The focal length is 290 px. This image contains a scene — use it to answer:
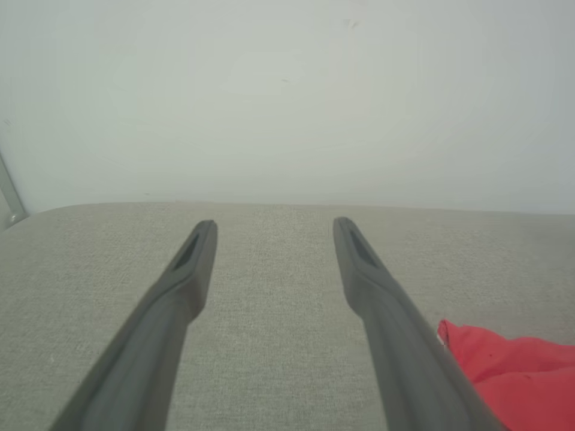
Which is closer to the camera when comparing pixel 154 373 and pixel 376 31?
pixel 154 373

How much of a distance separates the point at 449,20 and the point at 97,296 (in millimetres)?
634

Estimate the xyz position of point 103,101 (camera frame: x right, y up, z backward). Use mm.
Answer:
(-340, 212, -533)

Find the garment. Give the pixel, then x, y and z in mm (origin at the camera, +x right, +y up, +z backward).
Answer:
(554, 378), at (172, -105, -183)

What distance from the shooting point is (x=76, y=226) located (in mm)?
391

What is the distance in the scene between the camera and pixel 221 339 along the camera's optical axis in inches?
9.37

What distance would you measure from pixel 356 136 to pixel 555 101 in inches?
15.27

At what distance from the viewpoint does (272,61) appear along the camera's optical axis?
501 millimetres

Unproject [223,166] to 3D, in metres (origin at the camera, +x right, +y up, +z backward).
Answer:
(-0.131, 0.102, -0.599)

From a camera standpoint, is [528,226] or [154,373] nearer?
[154,373]

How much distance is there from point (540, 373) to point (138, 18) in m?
0.66

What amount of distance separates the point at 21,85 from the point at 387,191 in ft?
2.42

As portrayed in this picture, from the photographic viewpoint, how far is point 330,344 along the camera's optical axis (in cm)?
23.6

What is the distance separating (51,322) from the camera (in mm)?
248

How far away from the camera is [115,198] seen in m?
0.64

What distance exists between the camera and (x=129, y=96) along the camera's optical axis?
0.53m

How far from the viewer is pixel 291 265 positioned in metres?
0.32

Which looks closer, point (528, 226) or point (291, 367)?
point (291, 367)
